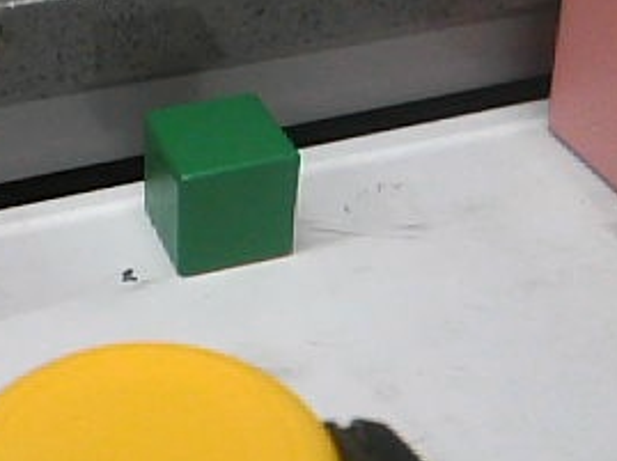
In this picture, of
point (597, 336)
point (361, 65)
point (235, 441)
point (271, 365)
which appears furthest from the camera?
point (361, 65)

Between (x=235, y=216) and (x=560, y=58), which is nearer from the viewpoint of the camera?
(x=235, y=216)

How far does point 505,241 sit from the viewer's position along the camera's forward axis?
47.3 cm

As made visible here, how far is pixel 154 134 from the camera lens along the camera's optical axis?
0.436 m

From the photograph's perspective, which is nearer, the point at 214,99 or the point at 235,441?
the point at 235,441

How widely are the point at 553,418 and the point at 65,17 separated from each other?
0.751ft

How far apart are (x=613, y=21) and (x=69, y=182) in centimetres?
23.1

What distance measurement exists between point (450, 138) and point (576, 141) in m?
0.054

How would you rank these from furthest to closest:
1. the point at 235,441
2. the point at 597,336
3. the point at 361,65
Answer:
the point at 361,65 → the point at 597,336 → the point at 235,441

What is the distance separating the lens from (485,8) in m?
0.508

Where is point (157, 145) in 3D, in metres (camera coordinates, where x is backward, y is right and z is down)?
(-0.434, -0.059, -0.033)

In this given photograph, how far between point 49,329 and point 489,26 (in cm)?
24.2

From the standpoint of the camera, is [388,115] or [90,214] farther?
[388,115]

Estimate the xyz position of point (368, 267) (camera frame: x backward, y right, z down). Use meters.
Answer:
(-0.454, 0.023, 0.015)

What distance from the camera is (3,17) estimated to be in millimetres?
413

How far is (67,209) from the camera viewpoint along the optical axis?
467 millimetres

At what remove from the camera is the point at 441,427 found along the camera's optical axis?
391 millimetres

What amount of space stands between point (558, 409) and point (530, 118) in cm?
18.4

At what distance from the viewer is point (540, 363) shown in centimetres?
42.0

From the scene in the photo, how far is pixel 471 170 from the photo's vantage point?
0.510m

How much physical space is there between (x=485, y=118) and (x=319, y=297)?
5.98 inches

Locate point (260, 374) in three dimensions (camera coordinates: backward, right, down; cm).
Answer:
(-11.2, -0.5, 1.4)

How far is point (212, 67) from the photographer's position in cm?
46.7
